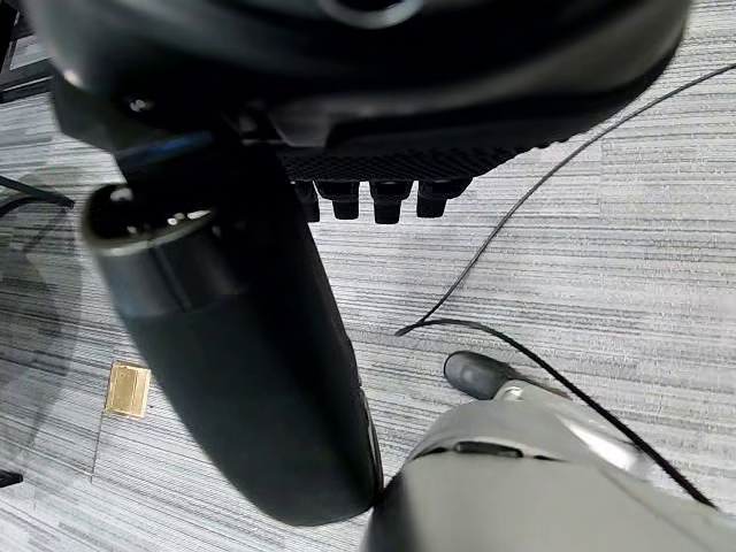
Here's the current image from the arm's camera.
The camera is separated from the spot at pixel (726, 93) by 0.54 metres.
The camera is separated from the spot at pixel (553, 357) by 0.56 metres.
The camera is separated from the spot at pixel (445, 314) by 0.62 metres.
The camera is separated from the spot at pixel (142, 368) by 0.84 metres.
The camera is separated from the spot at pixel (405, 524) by 0.07 metres.
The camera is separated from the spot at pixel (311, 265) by 0.06 metres.
